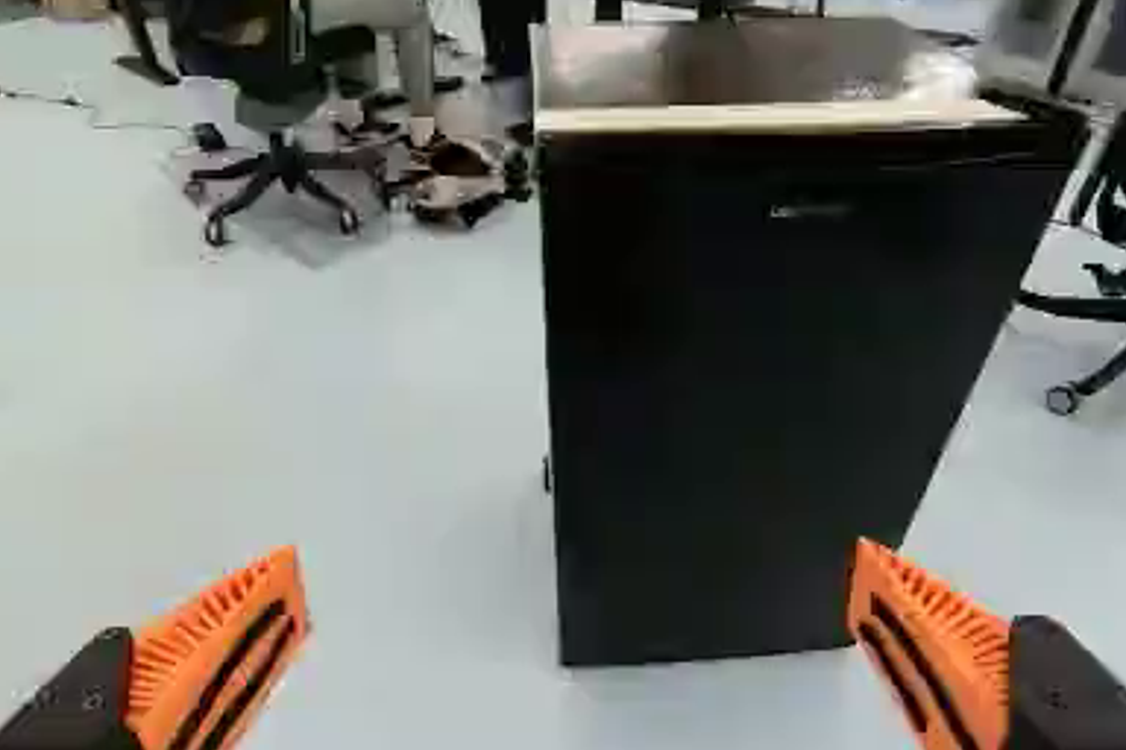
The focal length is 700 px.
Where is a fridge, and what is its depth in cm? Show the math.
Position in the image: (787, 385)
Edge pixels: (546, 344), (997, 332)
Size in pixels = sqrt((997 - 546)^2 + (344 - 332)^2) = 451 px
Actual size ≈ 45.4 cm
Depth = focal length * actual size / size in pixels = 700 * 45.4 / 451 = 70.5 cm
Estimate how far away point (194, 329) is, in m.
1.80
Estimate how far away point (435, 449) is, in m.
1.43
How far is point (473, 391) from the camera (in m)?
1.58
